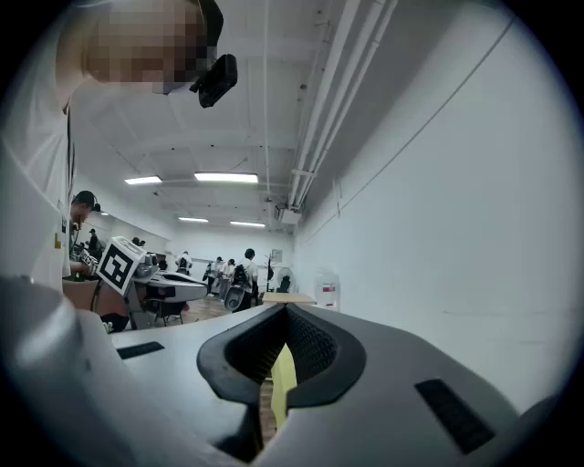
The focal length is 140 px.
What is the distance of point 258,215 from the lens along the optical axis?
16.277 ft

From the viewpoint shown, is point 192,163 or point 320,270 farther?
point 192,163

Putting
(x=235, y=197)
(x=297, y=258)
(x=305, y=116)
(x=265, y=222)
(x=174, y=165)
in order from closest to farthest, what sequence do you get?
1. (x=305, y=116)
2. (x=174, y=165)
3. (x=235, y=197)
4. (x=297, y=258)
5. (x=265, y=222)

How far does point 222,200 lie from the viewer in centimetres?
411.4

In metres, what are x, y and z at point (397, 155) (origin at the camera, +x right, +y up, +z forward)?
(0.825, 0.614, 0.839)

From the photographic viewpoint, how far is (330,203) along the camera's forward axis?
86.45 inches

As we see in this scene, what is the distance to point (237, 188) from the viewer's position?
3.376 meters

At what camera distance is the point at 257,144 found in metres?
2.362

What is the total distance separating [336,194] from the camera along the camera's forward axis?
1.982 meters

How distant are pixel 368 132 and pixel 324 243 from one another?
1.730 metres

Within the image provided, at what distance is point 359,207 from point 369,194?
0.185m

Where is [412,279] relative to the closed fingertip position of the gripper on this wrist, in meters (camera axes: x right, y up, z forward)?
(0.763, -0.235, 0.569)

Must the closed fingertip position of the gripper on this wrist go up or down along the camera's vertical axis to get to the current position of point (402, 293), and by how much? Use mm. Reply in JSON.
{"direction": "down", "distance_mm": 344}

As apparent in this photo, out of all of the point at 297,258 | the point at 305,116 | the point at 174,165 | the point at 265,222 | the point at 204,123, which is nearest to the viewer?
the point at 305,116

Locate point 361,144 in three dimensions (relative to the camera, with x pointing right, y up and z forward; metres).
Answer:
(0.803, 1.028, 1.326)

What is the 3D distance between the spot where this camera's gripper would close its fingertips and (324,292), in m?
1.714

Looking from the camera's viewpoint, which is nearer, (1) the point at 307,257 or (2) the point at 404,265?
(2) the point at 404,265

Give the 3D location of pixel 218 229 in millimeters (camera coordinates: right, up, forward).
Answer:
(-3037, 177, 5298)

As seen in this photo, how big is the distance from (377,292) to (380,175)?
100.6 cm

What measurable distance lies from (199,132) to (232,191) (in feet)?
5.998

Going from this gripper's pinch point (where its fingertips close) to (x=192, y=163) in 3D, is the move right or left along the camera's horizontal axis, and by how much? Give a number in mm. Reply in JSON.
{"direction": "left", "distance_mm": 2405}

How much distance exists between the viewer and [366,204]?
4.165 ft

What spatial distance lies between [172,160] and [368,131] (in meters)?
4.023

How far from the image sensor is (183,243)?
491.0cm

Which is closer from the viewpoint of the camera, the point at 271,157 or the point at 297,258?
the point at 271,157

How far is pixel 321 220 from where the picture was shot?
258.9 cm

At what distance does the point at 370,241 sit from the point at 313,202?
2.308 meters
